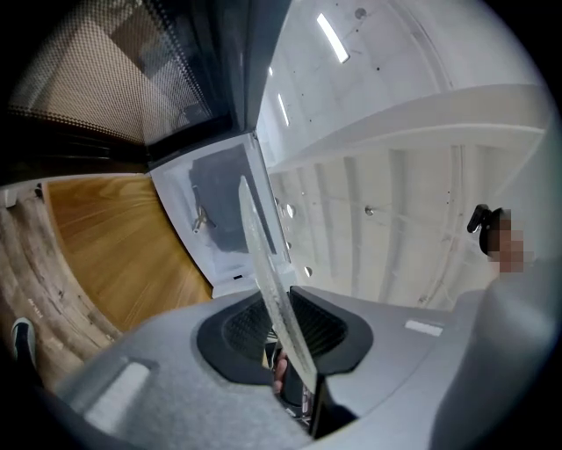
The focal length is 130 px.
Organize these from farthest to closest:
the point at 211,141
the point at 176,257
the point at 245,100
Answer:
the point at 176,257, the point at 211,141, the point at 245,100

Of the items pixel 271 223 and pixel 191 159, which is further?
pixel 271 223

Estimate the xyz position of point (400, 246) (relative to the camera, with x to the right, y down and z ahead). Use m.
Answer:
(2.232, 0.455, 1.956)

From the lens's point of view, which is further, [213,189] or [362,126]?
[362,126]

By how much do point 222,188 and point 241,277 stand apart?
0.785 ft

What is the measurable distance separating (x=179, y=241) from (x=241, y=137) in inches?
10.90

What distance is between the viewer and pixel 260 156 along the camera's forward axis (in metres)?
0.253

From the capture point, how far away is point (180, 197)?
0.791 ft

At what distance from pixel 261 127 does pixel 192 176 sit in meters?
5.138

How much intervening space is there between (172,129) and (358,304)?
10.87 inches

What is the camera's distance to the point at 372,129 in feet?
3.012

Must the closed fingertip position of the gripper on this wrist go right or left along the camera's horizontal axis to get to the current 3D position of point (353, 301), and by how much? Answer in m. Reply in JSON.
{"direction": "right", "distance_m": 0.038}

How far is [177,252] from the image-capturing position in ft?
0.841

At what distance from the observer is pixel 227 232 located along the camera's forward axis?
0.302 metres

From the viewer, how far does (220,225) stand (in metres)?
0.292

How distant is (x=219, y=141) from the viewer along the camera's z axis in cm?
22.0

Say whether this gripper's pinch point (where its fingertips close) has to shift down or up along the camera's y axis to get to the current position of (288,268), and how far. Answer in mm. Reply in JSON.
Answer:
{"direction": "down", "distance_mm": 72}

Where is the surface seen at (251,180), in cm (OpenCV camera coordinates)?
(-6.3, -8.8, 27.0)

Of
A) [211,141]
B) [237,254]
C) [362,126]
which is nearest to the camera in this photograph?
[211,141]

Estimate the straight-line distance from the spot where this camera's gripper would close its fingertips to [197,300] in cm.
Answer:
28.6

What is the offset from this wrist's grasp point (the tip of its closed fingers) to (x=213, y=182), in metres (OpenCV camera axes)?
(-0.149, -0.137, 0.144)

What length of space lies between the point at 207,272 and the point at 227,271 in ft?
0.179

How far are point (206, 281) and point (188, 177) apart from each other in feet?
0.935

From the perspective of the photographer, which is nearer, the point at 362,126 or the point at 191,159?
the point at 191,159

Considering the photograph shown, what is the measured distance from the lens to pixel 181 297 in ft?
0.689

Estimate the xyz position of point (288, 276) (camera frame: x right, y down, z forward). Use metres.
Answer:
(0.020, 0.148, 0.345)

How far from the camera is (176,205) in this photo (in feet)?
0.795
